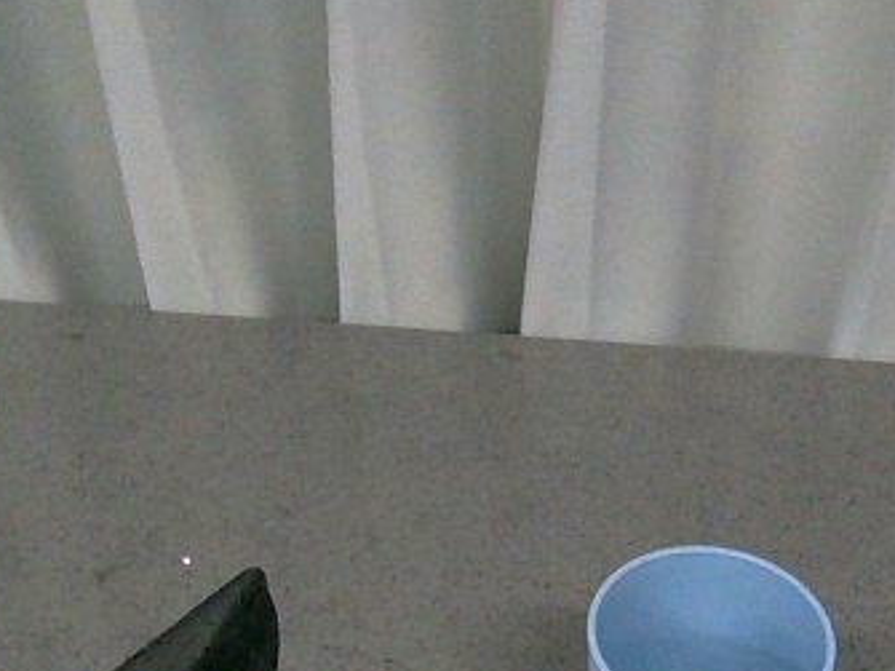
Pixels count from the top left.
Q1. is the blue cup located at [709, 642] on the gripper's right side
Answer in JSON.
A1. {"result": true}

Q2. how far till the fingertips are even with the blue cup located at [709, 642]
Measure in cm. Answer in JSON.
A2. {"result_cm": 21}

